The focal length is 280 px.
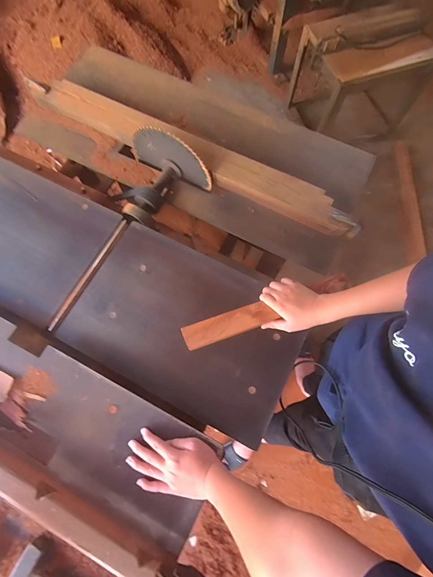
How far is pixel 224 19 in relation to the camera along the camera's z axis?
6.632ft

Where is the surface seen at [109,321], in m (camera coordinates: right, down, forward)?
(-0.238, 0.073, 0.630)

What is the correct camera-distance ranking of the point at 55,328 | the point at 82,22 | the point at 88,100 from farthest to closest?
the point at 82,22
the point at 88,100
the point at 55,328

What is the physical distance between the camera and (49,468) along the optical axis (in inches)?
19.80

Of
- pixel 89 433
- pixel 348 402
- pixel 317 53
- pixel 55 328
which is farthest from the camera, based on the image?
pixel 317 53

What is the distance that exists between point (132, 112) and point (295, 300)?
2.296 feet

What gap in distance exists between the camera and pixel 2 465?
0.48 meters

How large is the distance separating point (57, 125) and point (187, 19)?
5.912 ft

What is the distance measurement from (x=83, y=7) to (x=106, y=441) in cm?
244.1

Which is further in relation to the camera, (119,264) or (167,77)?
(167,77)

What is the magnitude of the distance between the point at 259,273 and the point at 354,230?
261 mm

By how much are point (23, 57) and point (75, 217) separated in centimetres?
181.8

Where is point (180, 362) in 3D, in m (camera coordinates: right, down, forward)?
(-0.076, 0.157, 0.609)

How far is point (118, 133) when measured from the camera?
0.82 meters

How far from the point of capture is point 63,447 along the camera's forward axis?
52.0 cm

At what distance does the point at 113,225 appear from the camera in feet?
2.31

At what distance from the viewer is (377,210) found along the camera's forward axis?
4.933ft

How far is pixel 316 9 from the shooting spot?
1.57m

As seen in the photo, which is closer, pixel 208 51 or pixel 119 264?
pixel 119 264

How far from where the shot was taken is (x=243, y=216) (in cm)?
75.9

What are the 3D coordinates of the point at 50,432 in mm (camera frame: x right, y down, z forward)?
(-309, 267, 530)

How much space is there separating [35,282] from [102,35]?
189.8cm

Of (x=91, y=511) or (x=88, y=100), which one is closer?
(x=91, y=511)
